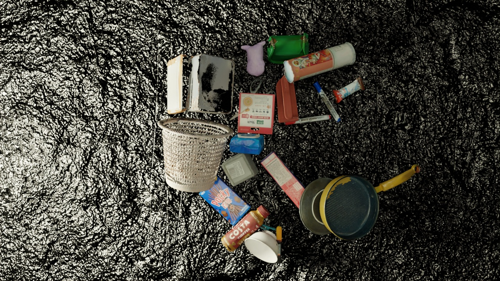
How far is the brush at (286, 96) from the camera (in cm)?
113.0
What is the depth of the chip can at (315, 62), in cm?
109.9
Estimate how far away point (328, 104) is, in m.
1.15
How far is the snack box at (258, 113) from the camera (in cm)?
114.8
